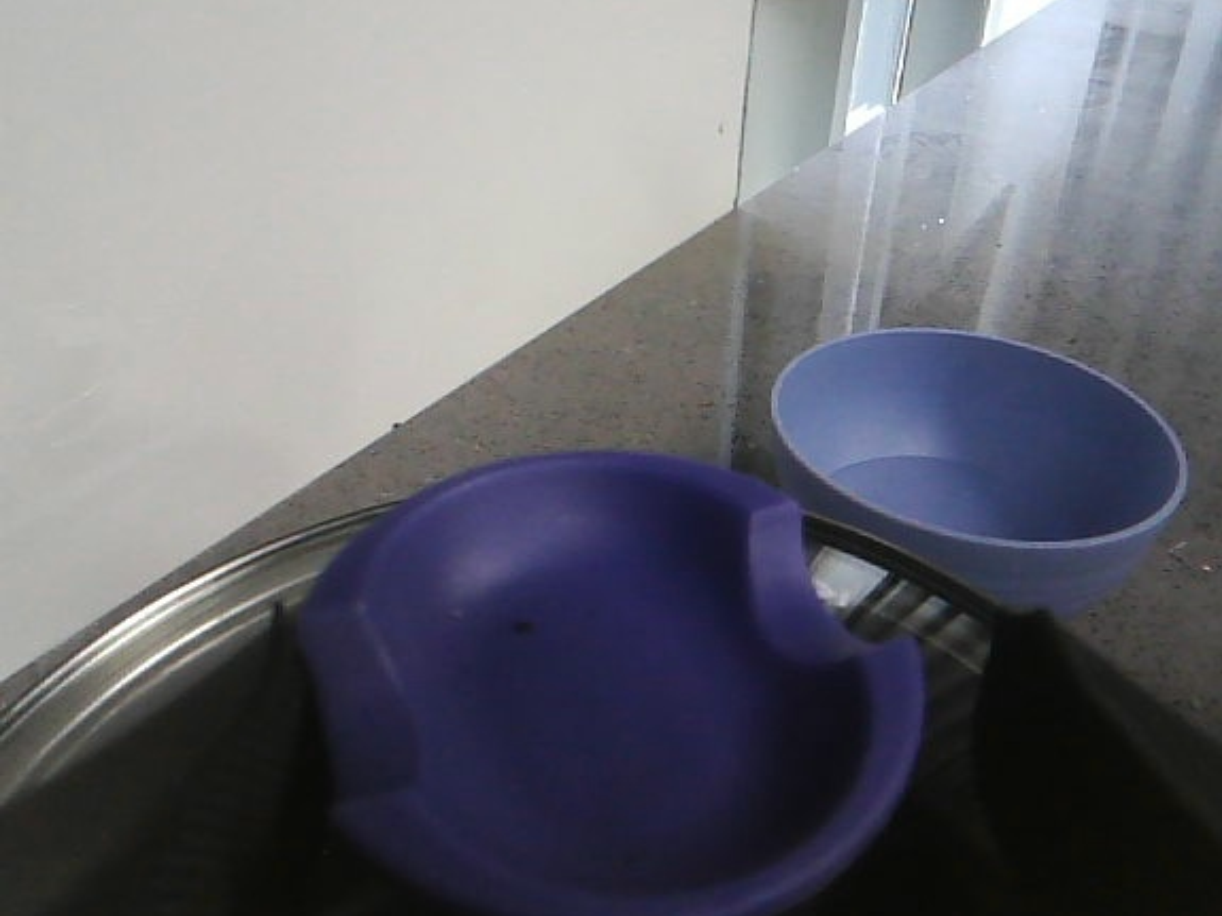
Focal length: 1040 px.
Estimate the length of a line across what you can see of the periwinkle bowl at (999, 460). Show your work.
True size ≈ 15.3 cm
Opposite edges: (790, 361), (1152, 536)
Apparent size = sqrt((1152 - 790)^2 + (536 - 361)^2) = 402 px
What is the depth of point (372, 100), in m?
0.39
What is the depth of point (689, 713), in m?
0.11
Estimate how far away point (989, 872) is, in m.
0.15
